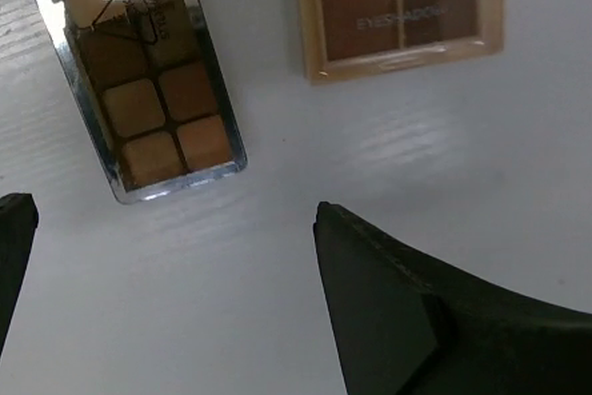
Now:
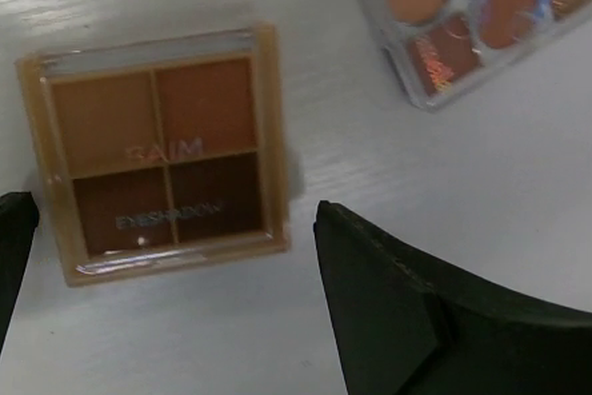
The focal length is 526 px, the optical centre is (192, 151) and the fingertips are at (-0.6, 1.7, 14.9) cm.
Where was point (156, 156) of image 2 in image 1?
out of view
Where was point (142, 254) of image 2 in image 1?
[372, 56]
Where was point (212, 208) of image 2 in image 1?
[437, 11]
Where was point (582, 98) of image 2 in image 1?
out of view
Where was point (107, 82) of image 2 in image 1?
out of view
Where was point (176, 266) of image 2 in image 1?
[402, 66]
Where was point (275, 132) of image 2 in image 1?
out of view
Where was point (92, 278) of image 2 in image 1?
[330, 78]
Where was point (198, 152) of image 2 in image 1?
out of view
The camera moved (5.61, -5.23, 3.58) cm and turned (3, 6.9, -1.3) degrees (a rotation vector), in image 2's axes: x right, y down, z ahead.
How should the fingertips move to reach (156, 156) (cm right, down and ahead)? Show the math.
Match in image 1: out of view, so can't triangulate
Estimated depth ≈ 14.5 cm
Right of the camera = (x - centre x) · depth / focal length = (156 - 192) · 14.5 / 526 = -1.0 cm
Down from the camera = (y - centre y) · depth / focal length = (156 - 151) · 14.5 / 526 = 0.1 cm
From the fingertips = (right, down, depth) - fingertips = (-1.0, 0.1, 14.5) - (-0.6, 1.7, 14.9) = (-0.4, -1.6, -0.4) cm
If I closed now, would that point be between the fingertips? maybe
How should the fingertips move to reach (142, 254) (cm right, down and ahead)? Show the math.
Match in image 1: (372, 56)
Lens distortion: small
Without the rotation = (372, 56) rotated by (-3, -6.9, 1.3) degrees = (304, 90)
Disparity in y = 90 - 254 = -164 px
Pixels from centre = 90 - 151 = -61 px
Depth = (focal length · move down - pixels from centre · move ahead) / disparity = (526 · (-5.23) - (-61) · 3.58) / (-164) = (-2750.98 - (-218.38)) / (-164) = -2532.6 / (-164) = 15.4 cm
Right of the camera = (x - centre x) · depth / focal length = (142 - 192) · 15.4 / 526 = -1.5 cm
Down from the camera = (y - centre y) · depth / focal length = (254 - 151) · 15.4 / 526 = 3.0 cm
From the fingertips = (right, down, depth) - fingertips = (-1.5, 3.0, 15.4) - (-0.6, 1.7, 14.9) = (-0.9, 1.3, 0.5) cm
If I closed now, would that point be between the fingertips? maybe
